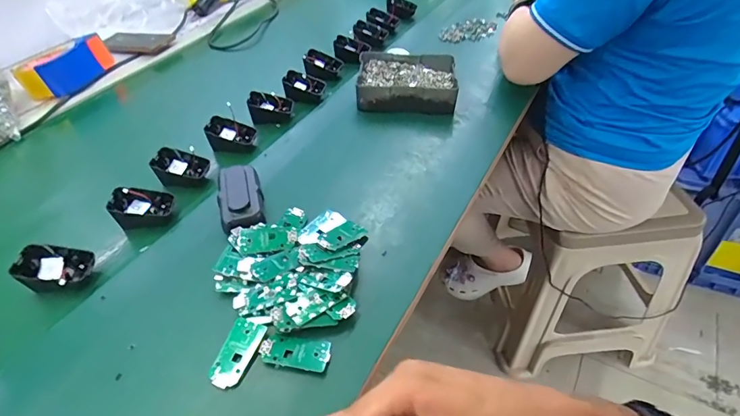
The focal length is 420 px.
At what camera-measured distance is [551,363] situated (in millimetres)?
1108

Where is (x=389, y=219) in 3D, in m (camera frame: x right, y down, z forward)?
(0.024, 0.014, 0.520)

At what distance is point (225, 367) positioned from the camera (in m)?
0.384

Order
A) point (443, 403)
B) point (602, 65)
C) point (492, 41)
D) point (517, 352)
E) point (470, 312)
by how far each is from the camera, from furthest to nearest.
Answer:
1. point (470, 312)
2. point (517, 352)
3. point (492, 41)
4. point (602, 65)
5. point (443, 403)

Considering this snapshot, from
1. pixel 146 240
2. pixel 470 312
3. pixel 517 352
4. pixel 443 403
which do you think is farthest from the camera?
pixel 470 312

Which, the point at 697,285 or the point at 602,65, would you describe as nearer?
the point at 602,65

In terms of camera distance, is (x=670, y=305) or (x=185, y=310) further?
(x=670, y=305)

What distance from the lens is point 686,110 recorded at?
63.6 cm

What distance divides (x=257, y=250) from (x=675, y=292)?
0.932 meters

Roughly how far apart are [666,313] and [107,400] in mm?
1090

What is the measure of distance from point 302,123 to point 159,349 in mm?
404

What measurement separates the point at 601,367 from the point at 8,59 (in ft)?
4.998

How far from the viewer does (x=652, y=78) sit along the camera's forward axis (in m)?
0.617

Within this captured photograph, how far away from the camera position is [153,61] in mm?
883

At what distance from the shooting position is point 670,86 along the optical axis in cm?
61.3

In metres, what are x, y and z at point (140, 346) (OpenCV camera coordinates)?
(-0.218, 0.131, 0.403)

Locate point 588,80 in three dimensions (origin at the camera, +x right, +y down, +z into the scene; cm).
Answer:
(34.8, -20.4, 67.5)

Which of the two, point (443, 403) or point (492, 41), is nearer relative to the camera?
point (443, 403)

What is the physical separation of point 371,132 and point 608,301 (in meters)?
1.027

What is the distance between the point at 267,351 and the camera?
0.395 meters

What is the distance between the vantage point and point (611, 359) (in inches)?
43.69

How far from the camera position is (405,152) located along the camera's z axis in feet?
2.004

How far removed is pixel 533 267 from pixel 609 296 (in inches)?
13.72
